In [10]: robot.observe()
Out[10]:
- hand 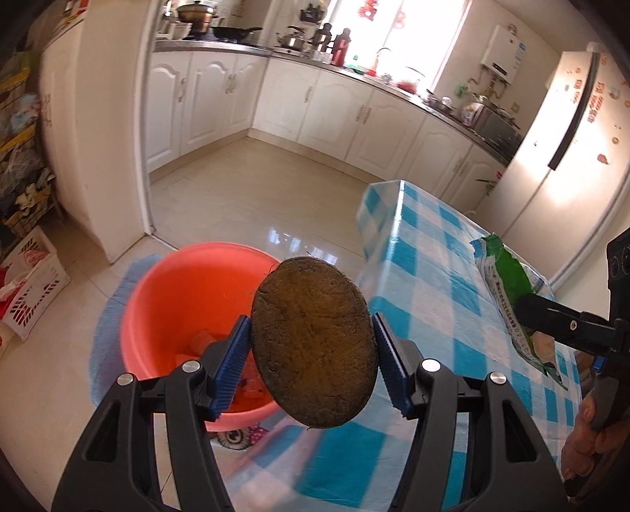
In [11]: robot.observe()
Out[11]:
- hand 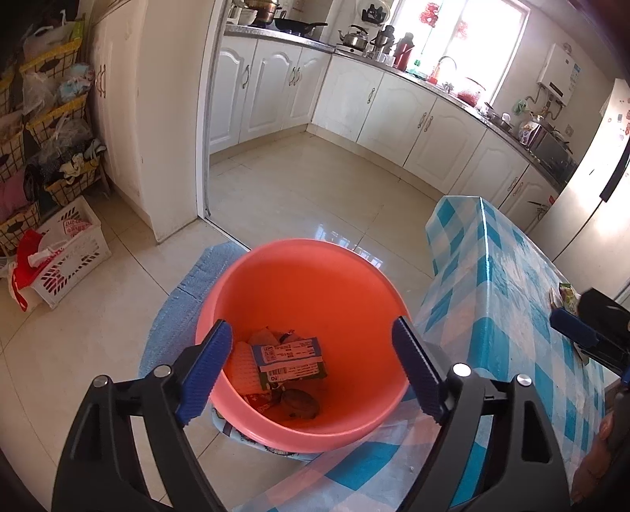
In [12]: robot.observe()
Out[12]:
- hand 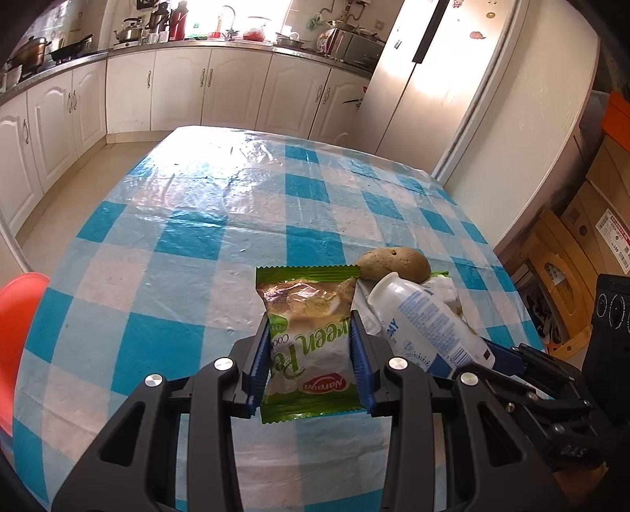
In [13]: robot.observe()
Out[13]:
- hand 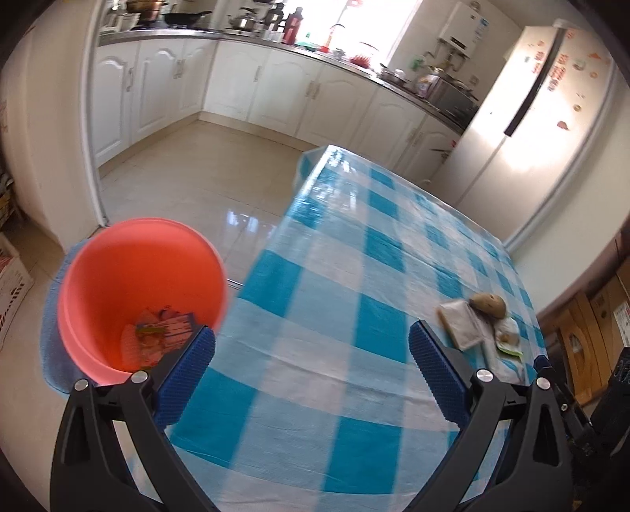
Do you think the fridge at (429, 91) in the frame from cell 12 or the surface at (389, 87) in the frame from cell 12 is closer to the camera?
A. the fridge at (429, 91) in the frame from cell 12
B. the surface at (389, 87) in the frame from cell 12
A.
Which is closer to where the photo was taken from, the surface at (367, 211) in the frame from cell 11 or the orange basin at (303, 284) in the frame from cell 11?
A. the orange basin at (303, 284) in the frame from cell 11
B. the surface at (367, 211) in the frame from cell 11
A.
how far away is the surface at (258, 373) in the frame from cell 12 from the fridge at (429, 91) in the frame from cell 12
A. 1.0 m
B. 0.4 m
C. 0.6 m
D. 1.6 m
A.
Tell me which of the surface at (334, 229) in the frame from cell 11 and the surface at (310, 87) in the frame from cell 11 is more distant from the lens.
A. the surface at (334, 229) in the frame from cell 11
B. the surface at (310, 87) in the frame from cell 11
B.
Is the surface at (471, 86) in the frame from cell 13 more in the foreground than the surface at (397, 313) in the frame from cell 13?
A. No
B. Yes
A.
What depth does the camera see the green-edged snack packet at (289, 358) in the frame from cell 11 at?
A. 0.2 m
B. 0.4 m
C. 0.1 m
B.
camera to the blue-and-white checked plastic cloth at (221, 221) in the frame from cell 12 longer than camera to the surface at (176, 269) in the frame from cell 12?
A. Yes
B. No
A.
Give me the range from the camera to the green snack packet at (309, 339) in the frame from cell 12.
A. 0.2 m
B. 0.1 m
B.
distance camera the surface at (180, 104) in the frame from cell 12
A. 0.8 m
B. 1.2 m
B.
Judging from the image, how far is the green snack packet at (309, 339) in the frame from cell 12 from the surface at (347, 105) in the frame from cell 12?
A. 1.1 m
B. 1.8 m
B.
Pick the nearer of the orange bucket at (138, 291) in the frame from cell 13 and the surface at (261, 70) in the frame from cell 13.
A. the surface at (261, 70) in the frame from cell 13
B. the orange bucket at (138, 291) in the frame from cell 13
B.
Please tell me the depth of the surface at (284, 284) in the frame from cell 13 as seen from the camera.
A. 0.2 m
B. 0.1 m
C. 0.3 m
A.
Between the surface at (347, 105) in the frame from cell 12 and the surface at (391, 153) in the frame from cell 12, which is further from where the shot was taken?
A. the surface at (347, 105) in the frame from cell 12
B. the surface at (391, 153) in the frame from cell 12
A.
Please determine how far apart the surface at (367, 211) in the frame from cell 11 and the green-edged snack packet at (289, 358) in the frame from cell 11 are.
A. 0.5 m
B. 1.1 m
B.
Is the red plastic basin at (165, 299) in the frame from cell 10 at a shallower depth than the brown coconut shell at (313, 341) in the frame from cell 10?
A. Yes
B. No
B.
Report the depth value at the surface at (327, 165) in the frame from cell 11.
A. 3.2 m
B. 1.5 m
B.
